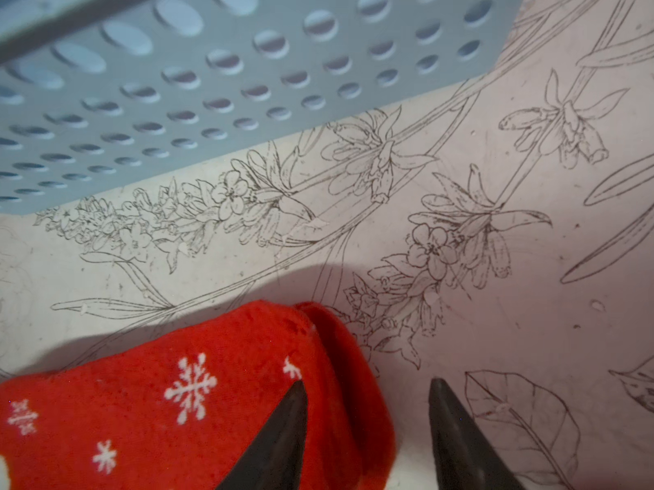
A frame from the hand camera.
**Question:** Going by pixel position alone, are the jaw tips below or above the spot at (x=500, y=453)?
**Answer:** Above.

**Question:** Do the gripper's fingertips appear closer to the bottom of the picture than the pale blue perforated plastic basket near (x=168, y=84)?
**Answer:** Yes.

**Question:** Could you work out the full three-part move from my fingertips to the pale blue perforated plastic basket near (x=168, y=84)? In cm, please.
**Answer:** Left 6.2 cm / up 9.0 cm / forward 3.2 cm.

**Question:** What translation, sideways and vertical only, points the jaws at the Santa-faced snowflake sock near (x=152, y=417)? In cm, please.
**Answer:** Left 10.0 cm / down 3.8 cm.

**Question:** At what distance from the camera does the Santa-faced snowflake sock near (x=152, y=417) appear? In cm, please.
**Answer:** About 12.7 cm.

